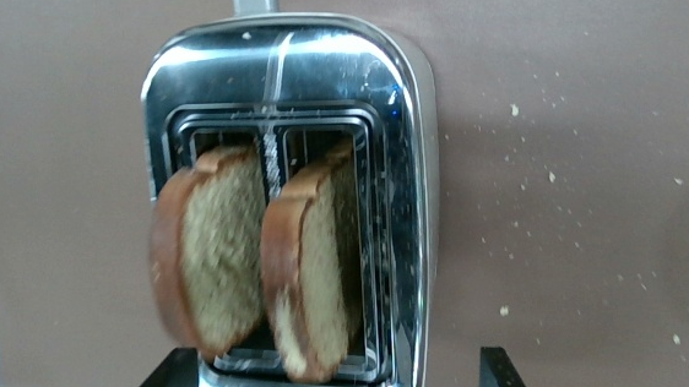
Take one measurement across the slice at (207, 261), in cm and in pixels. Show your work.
Real size: about 10.7 cm
Edges: (207, 152), (207, 359)
Size in pixels = 359 - 152 = 207 px
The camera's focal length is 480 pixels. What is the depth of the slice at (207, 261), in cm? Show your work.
Depth = focal length * real size / size in pixels = 480 * 10.7 / 207 = 24.8 cm
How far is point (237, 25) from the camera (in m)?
0.234
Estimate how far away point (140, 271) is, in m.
0.496
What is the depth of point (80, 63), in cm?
44.8
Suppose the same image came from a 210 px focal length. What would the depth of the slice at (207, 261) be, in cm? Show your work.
Depth = focal length * real size / size in pixels = 210 * 10.7 / 207 = 10.9 cm
